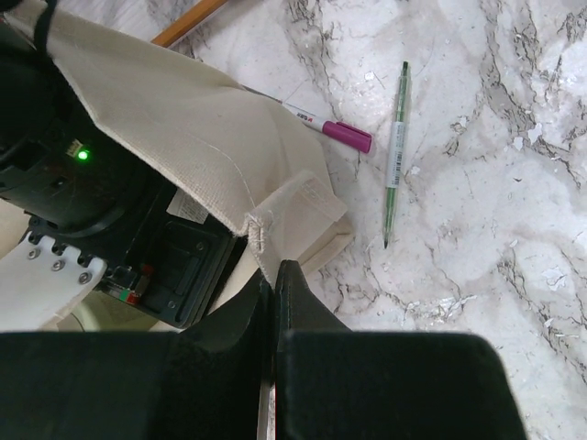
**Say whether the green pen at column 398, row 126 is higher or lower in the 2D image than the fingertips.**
The green pen at column 398, row 126 is higher in the 2D image.

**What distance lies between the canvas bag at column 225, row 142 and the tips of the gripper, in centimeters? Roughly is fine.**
About 6 centimetres from the canvas bag at column 225, row 142.

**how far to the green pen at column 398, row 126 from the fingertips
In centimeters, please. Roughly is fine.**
Close to 17 centimetres.

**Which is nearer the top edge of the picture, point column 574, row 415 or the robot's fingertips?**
The robot's fingertips are nearer the top of the picture than point column 574, row 415.

